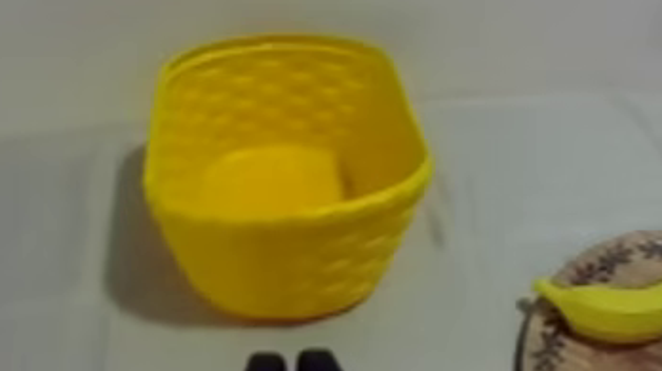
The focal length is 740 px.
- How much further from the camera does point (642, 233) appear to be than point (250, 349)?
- Point (642, 233) sits 7.9 cm further back.
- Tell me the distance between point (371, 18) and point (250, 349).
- Best guess: 35.1 cm.
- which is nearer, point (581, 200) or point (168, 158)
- Point (168, 158) sits closer.
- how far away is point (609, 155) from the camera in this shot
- Point (609, 155) sits about 69.0 cm away.
